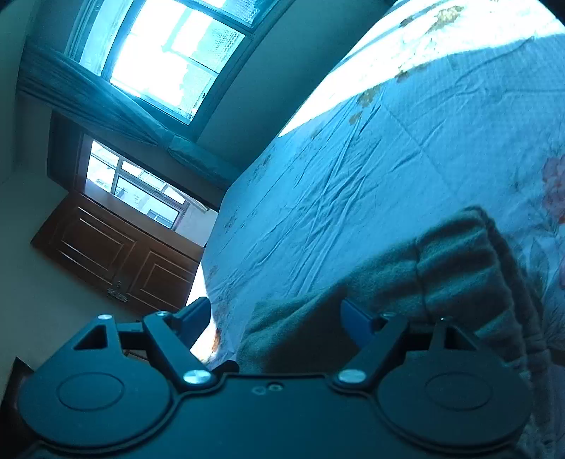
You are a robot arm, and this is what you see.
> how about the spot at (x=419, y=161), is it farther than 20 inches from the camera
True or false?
false
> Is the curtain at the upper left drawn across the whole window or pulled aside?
It is pulled aside, leaving much of the window uncovered.
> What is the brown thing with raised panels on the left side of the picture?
Panelled brown woodwork, like a door
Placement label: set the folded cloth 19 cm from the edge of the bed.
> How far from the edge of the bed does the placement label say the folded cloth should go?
The label says it should go 19 cm from the edge of the bed.
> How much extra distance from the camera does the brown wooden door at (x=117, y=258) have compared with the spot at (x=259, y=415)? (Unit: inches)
79.3 inches
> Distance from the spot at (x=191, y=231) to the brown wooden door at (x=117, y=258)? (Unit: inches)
81.2 inches
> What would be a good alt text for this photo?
A tilted, blue-tinted view of a sunlit room, with a gripper in front of wrinkled fabric and bright windows behind.
